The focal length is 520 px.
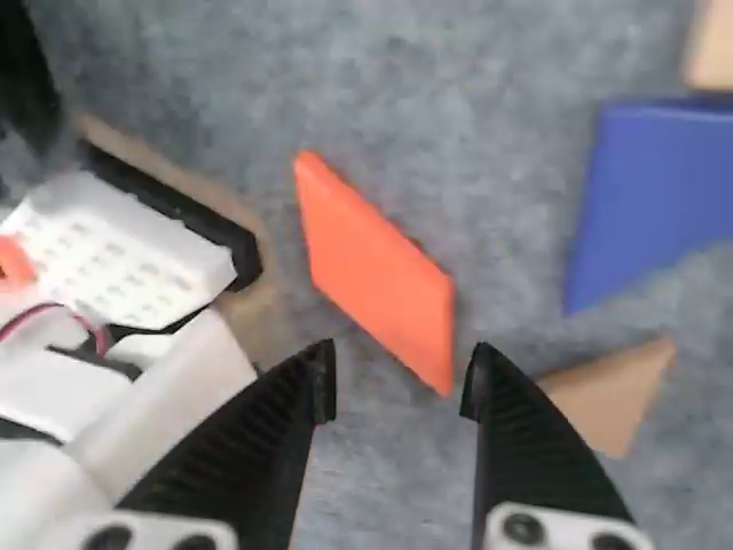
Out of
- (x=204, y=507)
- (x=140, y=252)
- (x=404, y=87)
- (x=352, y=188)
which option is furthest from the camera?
(x=140, y=252)

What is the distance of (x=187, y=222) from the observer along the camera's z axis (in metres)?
0.17

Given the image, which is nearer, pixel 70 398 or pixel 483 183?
pixel 483 183

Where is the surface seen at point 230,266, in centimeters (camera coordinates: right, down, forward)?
(-4.1, -0.1, 16.7)

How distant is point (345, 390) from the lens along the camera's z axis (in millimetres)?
186

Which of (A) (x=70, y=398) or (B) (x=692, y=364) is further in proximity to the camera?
(A) (x=70, y=398)

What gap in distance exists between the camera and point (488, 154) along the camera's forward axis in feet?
0.37

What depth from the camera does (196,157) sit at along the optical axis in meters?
0.16

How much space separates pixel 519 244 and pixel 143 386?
107mm

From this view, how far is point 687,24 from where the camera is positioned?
93mm

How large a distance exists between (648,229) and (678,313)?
0.02 metres

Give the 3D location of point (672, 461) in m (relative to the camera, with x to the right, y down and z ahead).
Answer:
(0.085, 0.052, 0.141)

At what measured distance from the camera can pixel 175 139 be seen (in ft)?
0.51

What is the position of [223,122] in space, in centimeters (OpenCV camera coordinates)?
(-3.8, -4.1, 14.6)

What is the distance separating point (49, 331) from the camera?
176 millimetres

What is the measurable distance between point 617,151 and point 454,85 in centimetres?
3.6

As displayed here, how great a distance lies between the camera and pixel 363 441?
7.75 inches

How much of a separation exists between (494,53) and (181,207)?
0.11m

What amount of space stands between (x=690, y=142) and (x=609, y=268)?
3.1cm

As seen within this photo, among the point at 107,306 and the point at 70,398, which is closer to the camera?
the point at 70,398

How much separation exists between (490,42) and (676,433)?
110 mm

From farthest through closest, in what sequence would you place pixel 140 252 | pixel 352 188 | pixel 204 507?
1. pixel 140 252
2. pixel 352 188
3. pixel 204 507

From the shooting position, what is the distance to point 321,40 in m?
0.12
